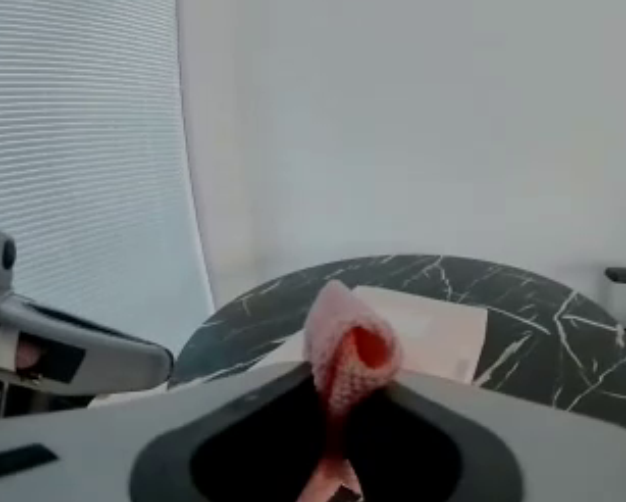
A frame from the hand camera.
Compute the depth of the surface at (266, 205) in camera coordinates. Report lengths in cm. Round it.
147
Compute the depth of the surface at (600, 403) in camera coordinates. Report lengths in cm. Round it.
28
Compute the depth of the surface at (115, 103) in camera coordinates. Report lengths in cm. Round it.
98
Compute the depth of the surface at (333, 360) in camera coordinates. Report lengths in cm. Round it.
9
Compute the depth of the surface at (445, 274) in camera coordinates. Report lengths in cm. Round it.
73
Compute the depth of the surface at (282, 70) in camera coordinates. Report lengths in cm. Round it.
119
